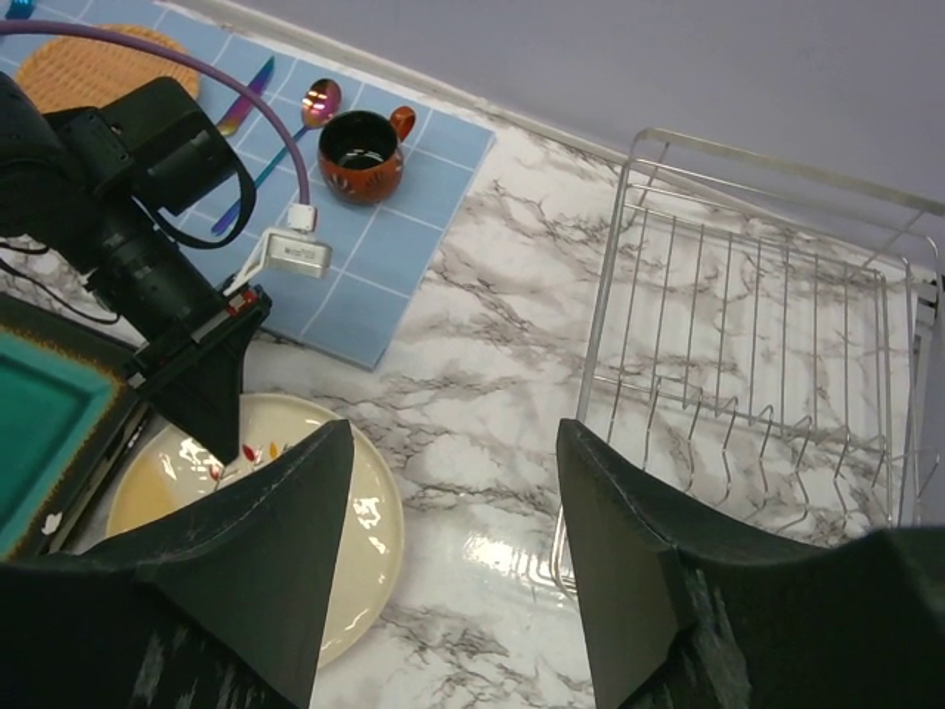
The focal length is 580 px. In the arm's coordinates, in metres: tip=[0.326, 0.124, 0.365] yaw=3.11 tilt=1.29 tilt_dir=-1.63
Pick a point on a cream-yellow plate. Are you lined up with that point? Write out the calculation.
Cream-yellow plate: at (172, 471)
Going straight down, the gripper lands at: (430, 555)
Error right in the picture ≈ -0.202 m
Error up in the picture ≈ 0.057 m
Picture right, in the arm's axes = (cos(yaw), sin(yaw)) = (cos(3.11), sin(3.11)) = (-1.000, 0.032)
Picture up, in the arm's axes = (-sin(yaw), cos(yaw)) = (-0.032, -1.000)
Move = error right · picture right + error up · picture up = -0.202 · (-1.000, 0.032) + 0.057 · (-0.032, -1.000) = (0.200, -0.063) m
Target = tip + move = (0.326, 0.124) + (0.200, -0.063) = (0.526, 0.061) m
Length of the move = √(0.200² + (-0.063)²) = 0.210 m
Lined up (within 0.02 m)? 0.210 ≥ 0.02, so no
